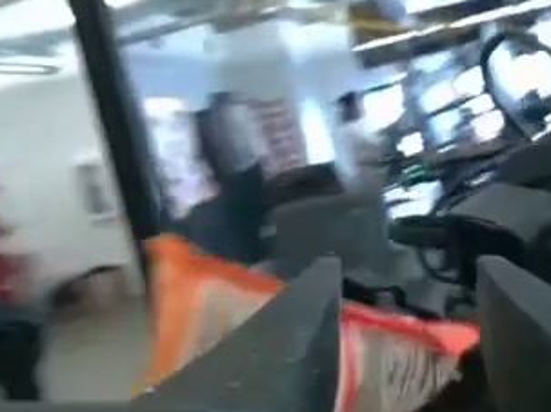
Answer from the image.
Operator: Tell me the distance from the viewpoint to point (146, 191). I need it in m. Leave out the unit.
Robot: 0.67
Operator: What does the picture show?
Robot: A blurry view past two dark gripper fingers shows an orange-edged item in front of a bright indoor room with people in the background.
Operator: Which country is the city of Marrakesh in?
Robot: Morocco
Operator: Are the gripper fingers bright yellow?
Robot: No, they're dark grey.
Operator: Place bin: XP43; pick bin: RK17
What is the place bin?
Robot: XP43
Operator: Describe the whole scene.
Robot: Two dark gripper fingers rise from the bottom of a blurry, tilted photo, with an item edged in orange and red behind them. Beyond it is a bright indoor space with people standing, dark furniture or equipment, and a row of bright panels on the right. A pale wall and a dark upright post are on the left.
